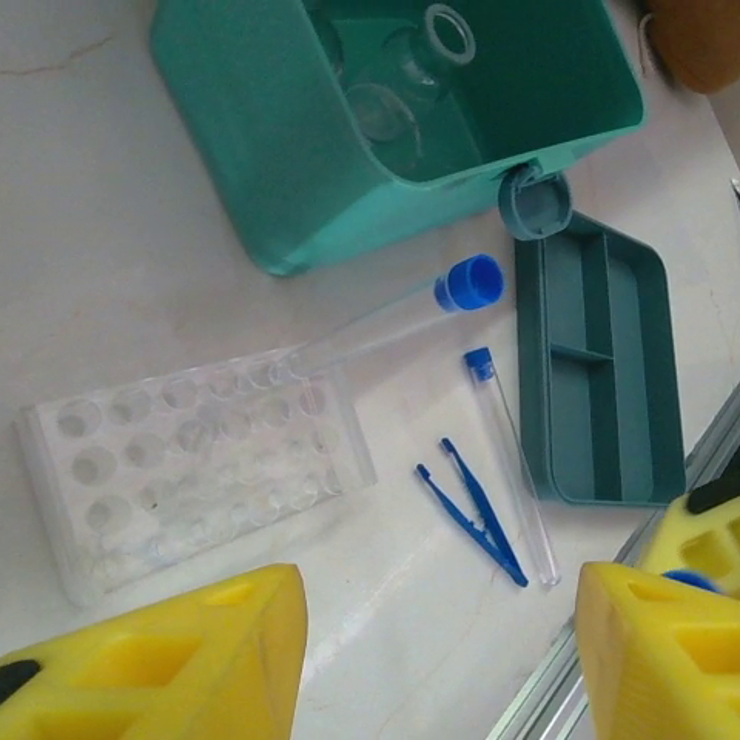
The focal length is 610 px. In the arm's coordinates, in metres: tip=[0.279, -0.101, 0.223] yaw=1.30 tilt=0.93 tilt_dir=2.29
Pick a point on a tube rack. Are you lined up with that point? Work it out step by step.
Tube rack: pixel (184, 470)
Where the gripper would land, going straight down: (148, 566)
Error right in the picture ≈ 0.007 m
Error up in the picture ≈ 0.038 m
Picture right, in the arm's axes = (cos(yaw), sin(yaw)) = (cos(1.30), sin(1.30)) = (0.267, 0.964)
Picture up, in the arm's axes = (-sin(yaw), cos(yaw)) = (-0.964, 0.267)
Move = error right · picture right + error up · picture up = 0.007 · (0.267, 0.964) + 0.038 · (-0.964, 0.267) = (-0.035, 0.017) m
Goal = tip + move = (0.279, -0.101) + (-0.035, 0.017) = (0.244, -0.084) m
Distance to move = √((-0.035)² + 0.017²) = 0.039 m
Lined up (within 0.02 m)? 0.039 ≥ 0.02, so no
